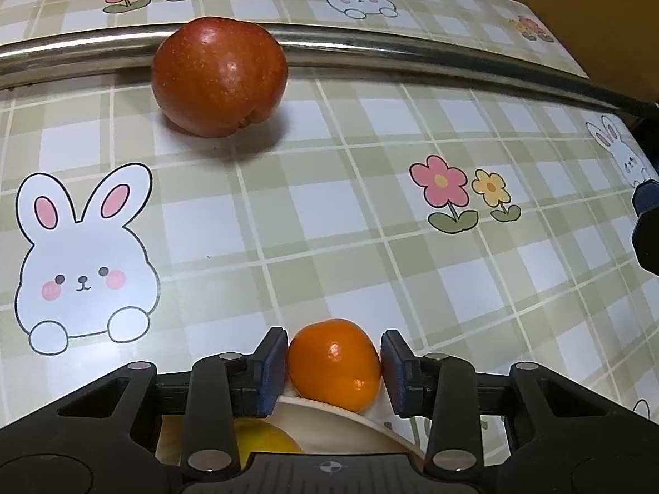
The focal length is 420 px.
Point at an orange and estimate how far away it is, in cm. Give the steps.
Pixel: (334, 362)
Edges: (324, 402), (348, 320)
Size in the image = √((348 − 324)² + (402 − 320)²) = 85 px
True size ≈ 3.0 cm
Depth = focal length × true size / size in the image = 420 × 3.0 / 85 = 14.8 cm
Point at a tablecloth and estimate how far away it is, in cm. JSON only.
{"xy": [284, 208], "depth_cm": 19.8}
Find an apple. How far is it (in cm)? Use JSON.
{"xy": [220, 75], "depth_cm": 16.8}
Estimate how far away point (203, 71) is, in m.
0.17
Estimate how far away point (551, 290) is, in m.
0.23
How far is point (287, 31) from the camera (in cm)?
22.5
